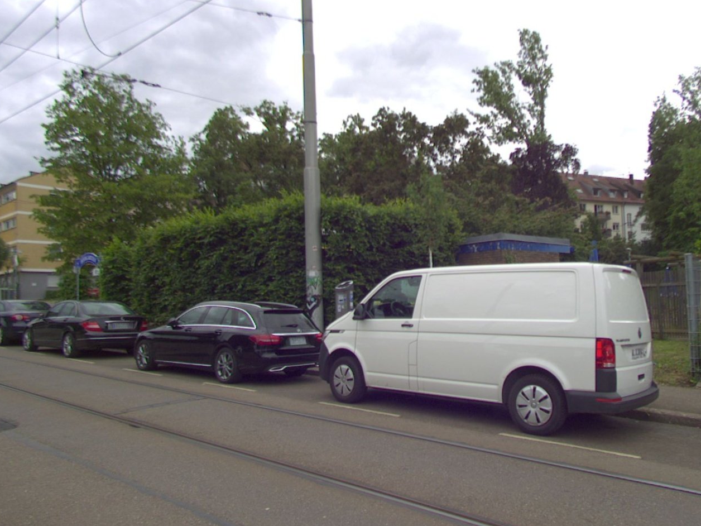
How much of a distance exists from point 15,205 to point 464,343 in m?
62.6

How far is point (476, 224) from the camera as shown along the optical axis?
81.2 feet

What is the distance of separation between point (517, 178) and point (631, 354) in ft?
162

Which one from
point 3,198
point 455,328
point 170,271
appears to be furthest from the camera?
point 3,198

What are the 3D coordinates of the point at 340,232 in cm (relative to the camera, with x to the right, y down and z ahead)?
(-21, -76, 1425)

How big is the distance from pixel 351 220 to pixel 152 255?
9.15 m

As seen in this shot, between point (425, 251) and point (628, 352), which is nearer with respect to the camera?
point (628, 352)

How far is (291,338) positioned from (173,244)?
34.0ft

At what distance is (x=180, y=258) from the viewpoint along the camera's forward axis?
61.7 ft

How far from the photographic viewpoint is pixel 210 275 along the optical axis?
17331 mm

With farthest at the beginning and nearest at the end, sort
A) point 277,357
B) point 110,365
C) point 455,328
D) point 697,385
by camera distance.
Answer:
1. point 110,365
2. point 277,357
3. point 697,385
4. point 455,328

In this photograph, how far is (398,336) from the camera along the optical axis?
7373mm

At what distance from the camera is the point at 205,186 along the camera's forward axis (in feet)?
153

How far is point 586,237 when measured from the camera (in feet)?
75.2

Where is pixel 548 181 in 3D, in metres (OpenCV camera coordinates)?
(18.47, -7.44, 50.59)

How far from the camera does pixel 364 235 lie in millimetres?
14420

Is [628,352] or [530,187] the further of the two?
[530,187]

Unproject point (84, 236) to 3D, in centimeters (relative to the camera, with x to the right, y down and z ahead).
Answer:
(-1210, -116, 2699)

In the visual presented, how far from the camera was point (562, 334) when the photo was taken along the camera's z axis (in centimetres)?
583

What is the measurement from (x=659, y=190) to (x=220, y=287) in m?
57.6

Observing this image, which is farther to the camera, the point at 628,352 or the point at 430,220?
the point at 430,220

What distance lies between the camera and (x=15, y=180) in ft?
192

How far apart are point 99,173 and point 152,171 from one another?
2.83m
